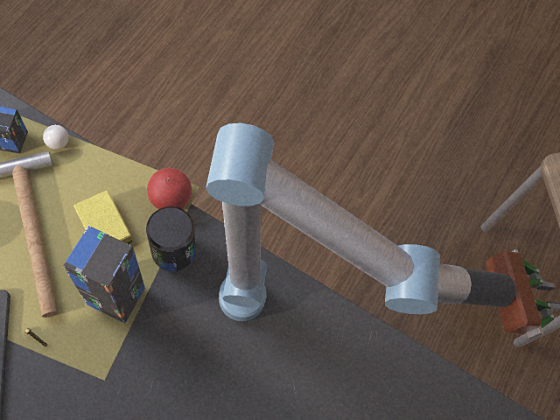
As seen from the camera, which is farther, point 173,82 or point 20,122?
point 173,82

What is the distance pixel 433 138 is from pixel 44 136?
1.480 meters

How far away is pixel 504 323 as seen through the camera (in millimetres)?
833

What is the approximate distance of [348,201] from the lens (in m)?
2.177

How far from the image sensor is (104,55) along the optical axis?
2307mm

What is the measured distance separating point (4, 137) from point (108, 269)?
382mm

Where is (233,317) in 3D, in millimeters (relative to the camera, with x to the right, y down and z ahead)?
(-76, 173, 1087)

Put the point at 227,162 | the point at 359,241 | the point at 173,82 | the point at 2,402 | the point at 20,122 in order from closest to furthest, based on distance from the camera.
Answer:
the point at 227,162, the point at 359,241, the point at 2,402, the point at 20,122, the point at 173,82

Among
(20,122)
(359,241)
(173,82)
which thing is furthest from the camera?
(173,82)

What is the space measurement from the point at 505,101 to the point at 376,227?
70.7 centimetres

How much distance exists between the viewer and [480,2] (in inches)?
101.10

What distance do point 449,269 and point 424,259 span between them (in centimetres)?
4.7

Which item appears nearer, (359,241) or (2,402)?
(359,241)

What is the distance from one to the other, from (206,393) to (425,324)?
1135 mm

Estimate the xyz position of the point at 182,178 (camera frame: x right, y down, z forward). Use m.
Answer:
(-0.163, -0.054, 1.125)

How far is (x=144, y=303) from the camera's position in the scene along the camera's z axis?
1.100 metres

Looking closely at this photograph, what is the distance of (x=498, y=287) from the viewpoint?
2.648 feet

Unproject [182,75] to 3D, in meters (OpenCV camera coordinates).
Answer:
(-0.335, -0.461, 2.305)

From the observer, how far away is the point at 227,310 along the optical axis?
1.076 meters

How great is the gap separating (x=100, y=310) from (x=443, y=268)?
572 millimetres

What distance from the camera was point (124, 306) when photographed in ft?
3.379

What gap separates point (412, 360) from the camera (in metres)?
1.106
